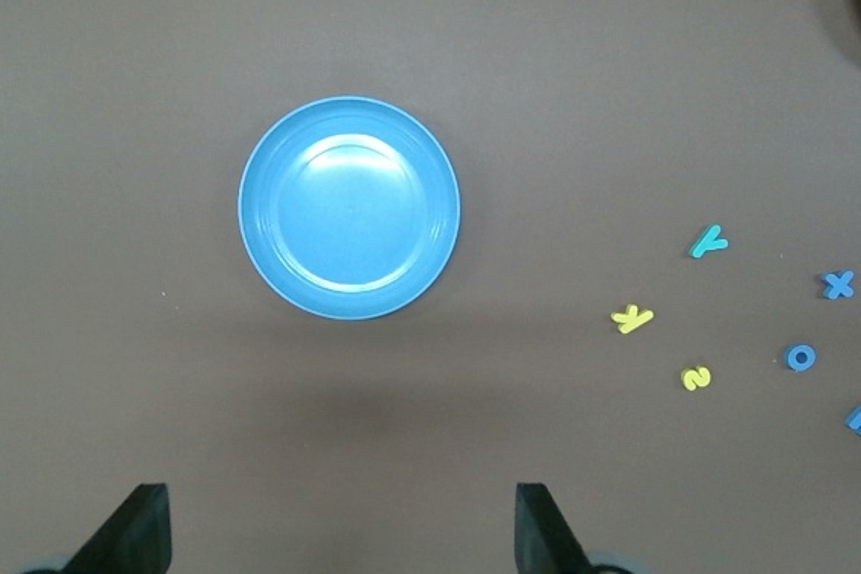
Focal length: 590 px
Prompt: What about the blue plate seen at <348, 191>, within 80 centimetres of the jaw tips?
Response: yes

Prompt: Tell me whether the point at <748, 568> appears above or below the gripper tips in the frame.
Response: below

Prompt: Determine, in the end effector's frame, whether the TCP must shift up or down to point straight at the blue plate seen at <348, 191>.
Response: up

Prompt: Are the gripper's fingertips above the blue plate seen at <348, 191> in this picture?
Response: no

